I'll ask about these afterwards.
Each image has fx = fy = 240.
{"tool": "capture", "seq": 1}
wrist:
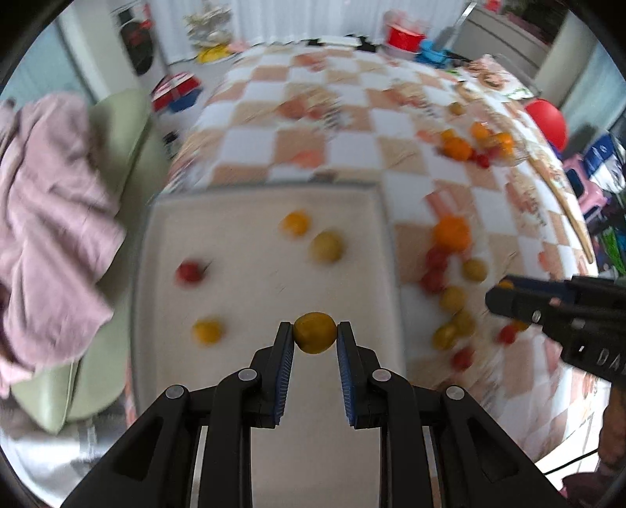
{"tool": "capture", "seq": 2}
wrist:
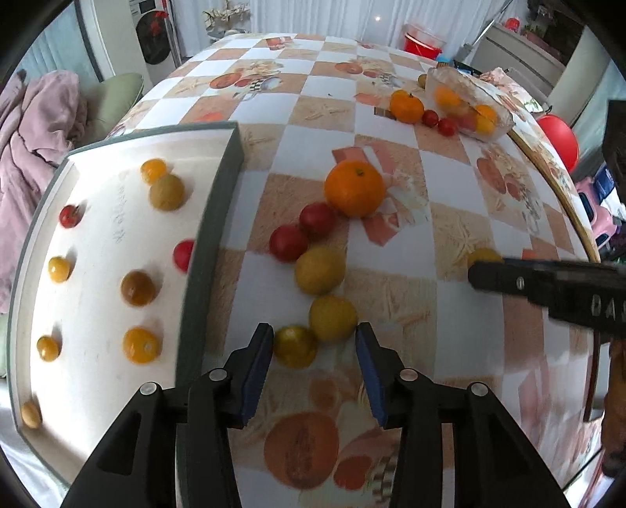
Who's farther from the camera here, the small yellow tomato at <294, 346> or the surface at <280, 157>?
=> the surface at <280, 157>
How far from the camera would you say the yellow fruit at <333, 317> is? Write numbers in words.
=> five inches
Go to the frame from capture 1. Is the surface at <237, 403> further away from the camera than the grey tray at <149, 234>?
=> no
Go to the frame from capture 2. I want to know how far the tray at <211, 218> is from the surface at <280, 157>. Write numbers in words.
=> three inches
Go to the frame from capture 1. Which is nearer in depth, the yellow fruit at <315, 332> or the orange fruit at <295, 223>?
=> the yellow fruit
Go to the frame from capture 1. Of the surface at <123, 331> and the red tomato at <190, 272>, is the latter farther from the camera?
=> no
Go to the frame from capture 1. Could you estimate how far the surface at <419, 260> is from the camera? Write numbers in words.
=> nine inches
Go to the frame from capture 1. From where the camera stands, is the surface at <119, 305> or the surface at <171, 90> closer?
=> the surface at <119, 305>
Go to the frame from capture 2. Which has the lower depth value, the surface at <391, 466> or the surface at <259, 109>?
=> the surface at <391, 466>
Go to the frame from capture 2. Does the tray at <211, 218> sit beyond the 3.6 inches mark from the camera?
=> yes
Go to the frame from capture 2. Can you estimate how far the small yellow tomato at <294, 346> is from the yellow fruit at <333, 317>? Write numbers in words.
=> one inch
